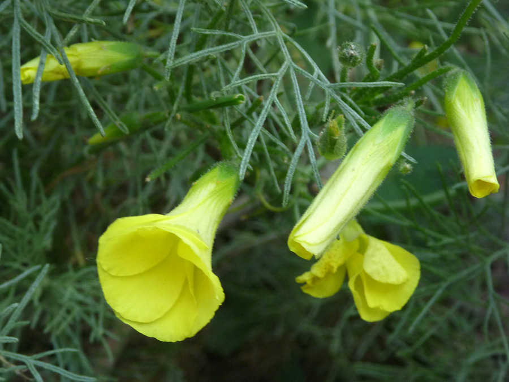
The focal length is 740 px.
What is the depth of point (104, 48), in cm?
16.2
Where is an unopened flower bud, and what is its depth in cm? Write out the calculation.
Pixel: (352, 184)
Endpoints: (298, 254), (410, 104)
Apparent size = √((410 − 298)² + (254 − 104)²) = 187 px
Real size ≈ 3.6 cm
Distance = focal length × real size / apparent size = 740 × 3.6 / 187 = 14.2 cm
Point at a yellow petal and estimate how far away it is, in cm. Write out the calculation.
Pixel: (145, 290)
Endpoints: (107, 301), (184, 278)
Apparent size = √((184 − 107)² + (301 − 278)²) = 80 px
Real size ≈ 1.6 cm
Distance = focal length × real size / apparent size = 740 × 1.6 / 80 = 14.8 cm
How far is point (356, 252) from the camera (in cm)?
17.0
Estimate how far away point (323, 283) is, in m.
0.17
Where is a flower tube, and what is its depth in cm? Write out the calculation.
Pixel: (168, 261)
Endpoints: (132, 326), (222, 163)
Apparent size = √((222 − 132)² + (326 − 163)²) = 186 px
Real size ≈ 3.7 cm
Distance = focal length × real size / apparent size = 740 × 3.7 / 186 = 14.7 cm
